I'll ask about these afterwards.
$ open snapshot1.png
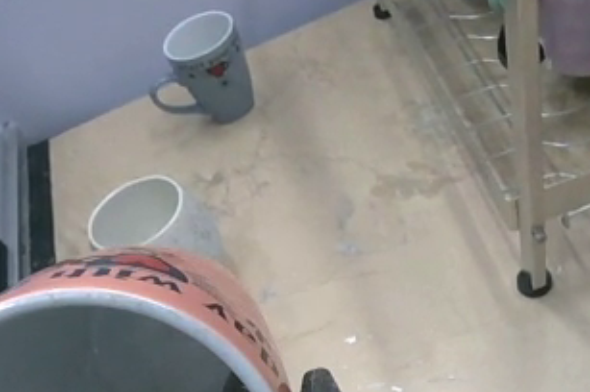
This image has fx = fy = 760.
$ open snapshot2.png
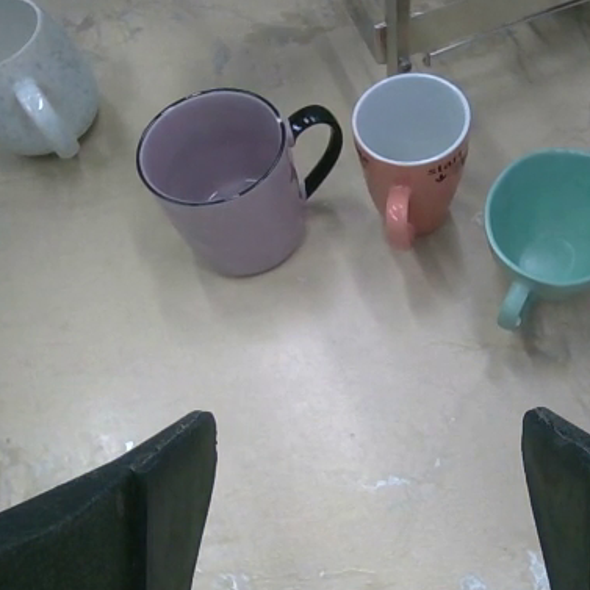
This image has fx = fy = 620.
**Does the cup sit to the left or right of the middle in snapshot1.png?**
Left

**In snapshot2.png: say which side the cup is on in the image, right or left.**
Right

